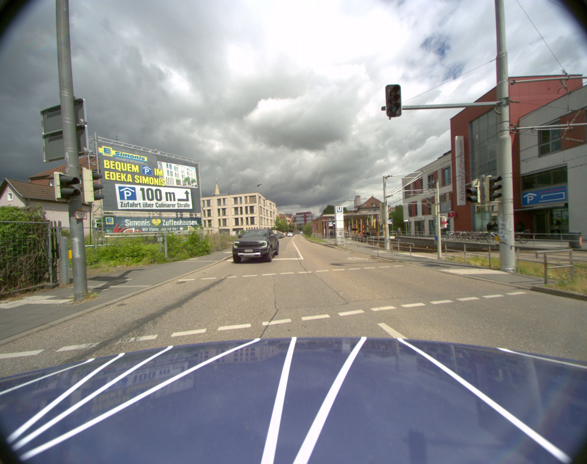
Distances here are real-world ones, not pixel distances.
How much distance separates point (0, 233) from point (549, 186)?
33.8 meters

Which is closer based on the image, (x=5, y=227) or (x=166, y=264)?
(x=5, y=227)

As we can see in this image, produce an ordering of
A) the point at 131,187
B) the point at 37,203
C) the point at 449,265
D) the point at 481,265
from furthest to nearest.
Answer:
the point at 37,203, the point at 131,187, the point at 449,265, the point at 481,265

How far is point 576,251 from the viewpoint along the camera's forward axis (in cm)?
1227

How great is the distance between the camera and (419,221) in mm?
39590

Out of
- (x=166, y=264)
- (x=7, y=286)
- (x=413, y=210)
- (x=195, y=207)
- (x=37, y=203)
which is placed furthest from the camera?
(x=413, y=210)

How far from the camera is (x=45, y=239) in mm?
5993

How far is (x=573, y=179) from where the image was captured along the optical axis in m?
17.0

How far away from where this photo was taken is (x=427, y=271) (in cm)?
827

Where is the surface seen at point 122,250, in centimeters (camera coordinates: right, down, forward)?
(-991, 90, 1189)

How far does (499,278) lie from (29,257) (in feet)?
46.8

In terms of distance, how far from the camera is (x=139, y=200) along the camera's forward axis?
13.6 m

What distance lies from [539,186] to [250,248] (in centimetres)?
2749

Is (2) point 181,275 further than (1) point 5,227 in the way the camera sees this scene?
Yes

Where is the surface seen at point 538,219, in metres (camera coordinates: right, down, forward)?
(24.96, -1.49, 21.11)

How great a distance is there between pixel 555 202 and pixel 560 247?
758cm

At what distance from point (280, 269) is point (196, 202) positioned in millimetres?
11090

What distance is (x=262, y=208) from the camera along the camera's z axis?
67.8m

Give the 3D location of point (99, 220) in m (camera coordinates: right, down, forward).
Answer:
(-25.25, -1.79, 26.72)

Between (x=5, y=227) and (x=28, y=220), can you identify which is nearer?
(x=5, y=227)

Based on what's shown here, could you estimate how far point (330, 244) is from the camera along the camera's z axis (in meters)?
23.8

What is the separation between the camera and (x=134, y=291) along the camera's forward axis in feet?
20.5

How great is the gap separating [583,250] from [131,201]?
28087 mm
